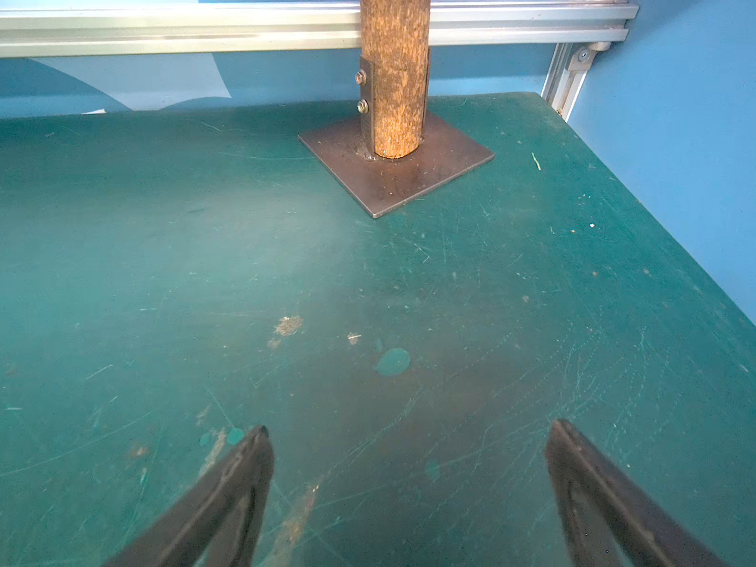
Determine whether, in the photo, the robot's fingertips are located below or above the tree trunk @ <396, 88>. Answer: below
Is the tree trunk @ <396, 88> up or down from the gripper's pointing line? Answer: up
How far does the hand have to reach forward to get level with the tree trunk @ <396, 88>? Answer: approx. 24.1 cm
